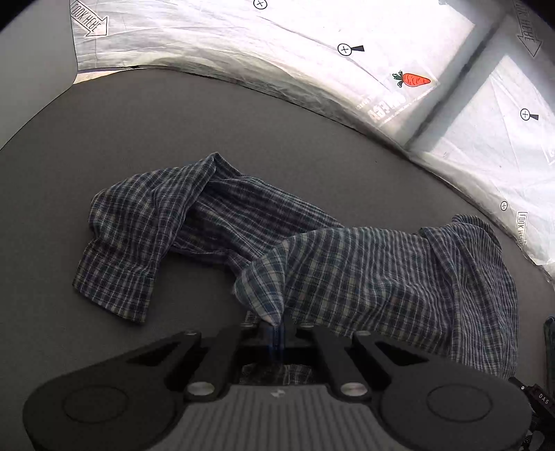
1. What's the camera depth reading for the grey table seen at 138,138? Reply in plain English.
I'd say 32.7 centimeters.
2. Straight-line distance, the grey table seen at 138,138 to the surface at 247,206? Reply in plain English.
The distance is about 22.9 centimeters.
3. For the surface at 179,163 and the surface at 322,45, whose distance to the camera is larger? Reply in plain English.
The more distant is the surface at 322,45.
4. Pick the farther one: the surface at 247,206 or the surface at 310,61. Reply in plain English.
The surface at 310,61.
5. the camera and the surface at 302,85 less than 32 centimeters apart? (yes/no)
No.
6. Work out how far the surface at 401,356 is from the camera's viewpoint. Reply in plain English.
Maybe 7.8 centimeters.
